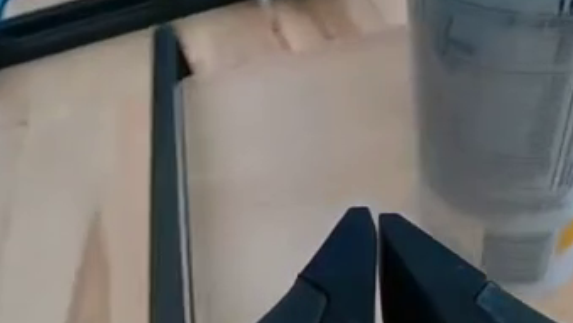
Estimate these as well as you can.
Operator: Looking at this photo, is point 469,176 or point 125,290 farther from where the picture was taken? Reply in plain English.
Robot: Point 125,290.
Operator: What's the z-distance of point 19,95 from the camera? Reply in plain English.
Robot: I'd estimate 58.3 centimeters.
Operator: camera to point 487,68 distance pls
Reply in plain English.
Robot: It's roughly 11.1 centimeters from the lens.
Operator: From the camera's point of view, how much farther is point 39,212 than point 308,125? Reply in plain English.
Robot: Point 39,212 is farther by 20.7 centimeters.
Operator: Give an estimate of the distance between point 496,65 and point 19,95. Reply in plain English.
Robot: Roughly 57.1 centimeters.
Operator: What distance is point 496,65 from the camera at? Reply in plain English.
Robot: Depth: 10.9 centimeters.
